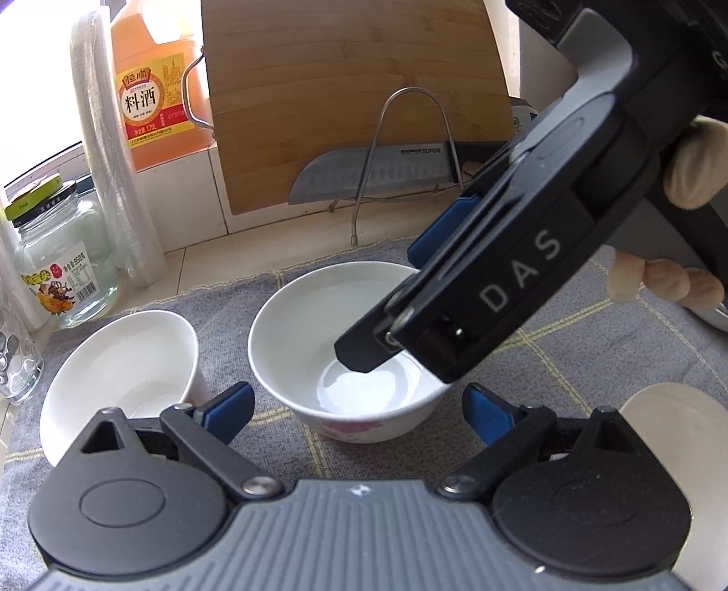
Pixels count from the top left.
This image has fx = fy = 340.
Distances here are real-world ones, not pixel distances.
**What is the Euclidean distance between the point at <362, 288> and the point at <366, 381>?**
approximately 5.5 cm

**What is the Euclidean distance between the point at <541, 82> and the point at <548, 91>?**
approximately 2.2 cm

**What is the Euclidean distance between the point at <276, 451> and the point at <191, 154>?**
approximately 31.6 cm

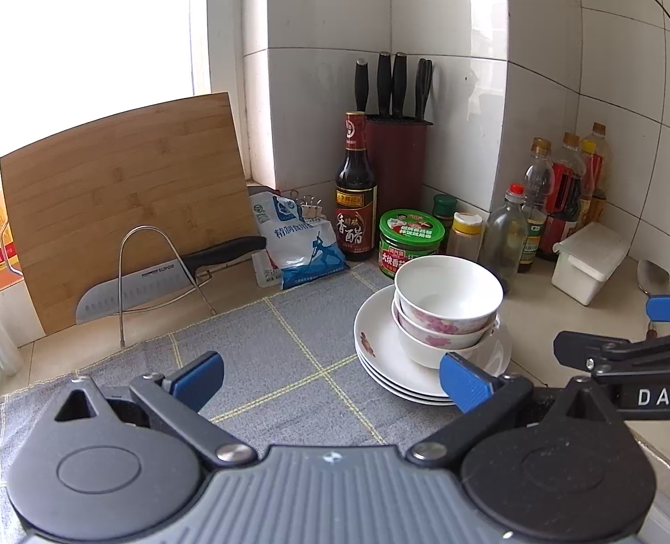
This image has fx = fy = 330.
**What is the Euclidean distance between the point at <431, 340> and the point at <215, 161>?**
approximately 36.6 cm

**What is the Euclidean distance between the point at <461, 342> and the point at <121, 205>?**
approximately 43.0 cm

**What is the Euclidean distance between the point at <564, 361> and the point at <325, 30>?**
approximately 56.0 cm

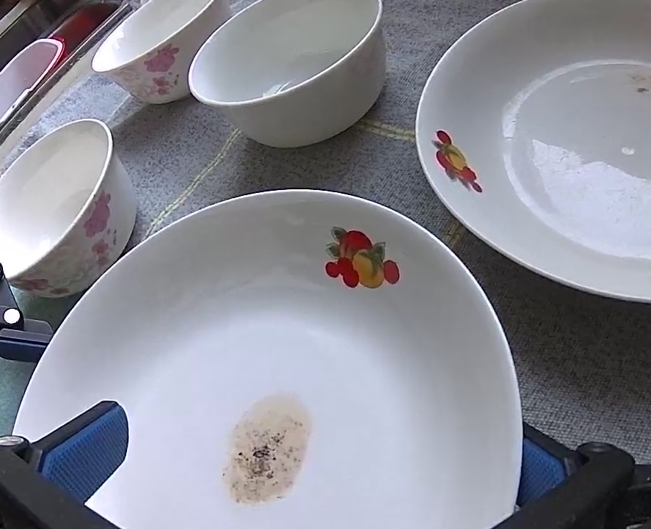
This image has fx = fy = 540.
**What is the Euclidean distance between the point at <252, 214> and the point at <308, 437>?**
approximately 7.5 cm

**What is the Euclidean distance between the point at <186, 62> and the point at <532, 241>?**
approximately 24.6 cm

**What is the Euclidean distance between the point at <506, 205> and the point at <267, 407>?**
approximately 12.0 cm

